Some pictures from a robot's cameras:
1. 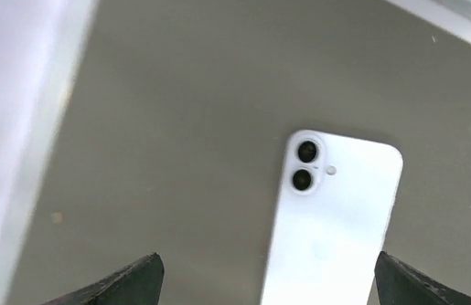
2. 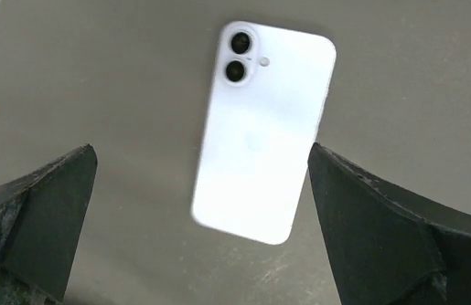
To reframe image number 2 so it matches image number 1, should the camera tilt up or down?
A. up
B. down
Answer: A
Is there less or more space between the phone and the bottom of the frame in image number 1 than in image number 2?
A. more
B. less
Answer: B
